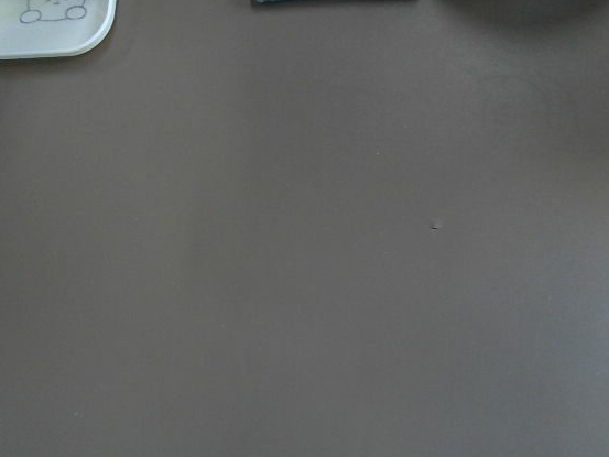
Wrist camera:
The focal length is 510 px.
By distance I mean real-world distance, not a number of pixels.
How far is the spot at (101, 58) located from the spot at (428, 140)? Approximately 25.5 cm.
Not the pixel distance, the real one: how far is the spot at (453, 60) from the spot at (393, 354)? Approximately 20.0 cm.
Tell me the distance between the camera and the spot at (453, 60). Approximately 34.8 cm.
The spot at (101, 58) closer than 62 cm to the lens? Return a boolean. True
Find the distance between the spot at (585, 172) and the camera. Approximately 32.0 cm.
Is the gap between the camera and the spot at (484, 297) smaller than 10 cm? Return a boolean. False
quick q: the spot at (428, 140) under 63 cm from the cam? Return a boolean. True
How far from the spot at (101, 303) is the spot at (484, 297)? Approximately 25.6 cm.
